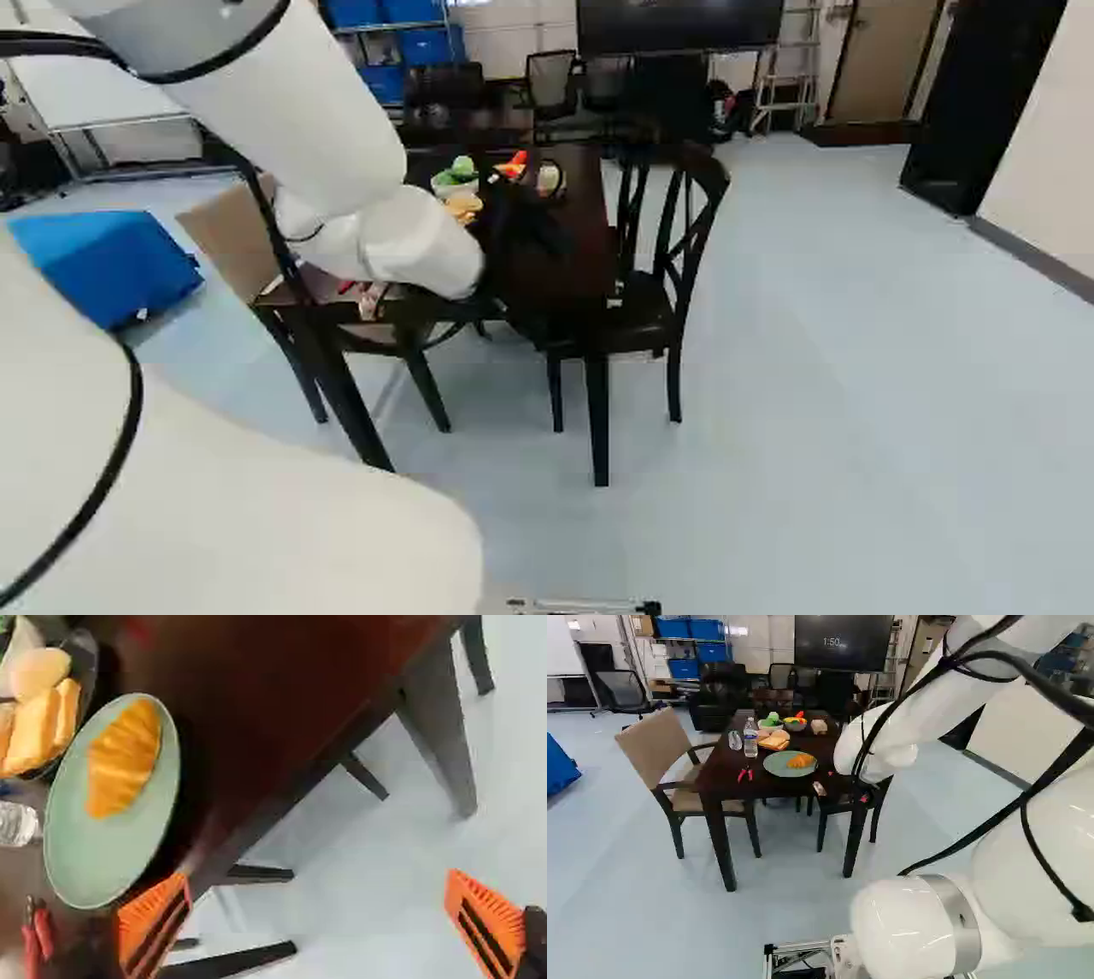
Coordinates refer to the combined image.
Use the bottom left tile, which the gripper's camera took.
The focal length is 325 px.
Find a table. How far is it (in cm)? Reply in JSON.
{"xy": [275, 626], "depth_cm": 31.6}
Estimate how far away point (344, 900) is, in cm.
91.7
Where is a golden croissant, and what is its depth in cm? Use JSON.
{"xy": [122, 760], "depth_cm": 32.6}
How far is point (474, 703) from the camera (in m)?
0.877
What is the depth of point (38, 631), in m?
0.546
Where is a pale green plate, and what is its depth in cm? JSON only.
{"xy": [95, 846], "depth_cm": 37.2}
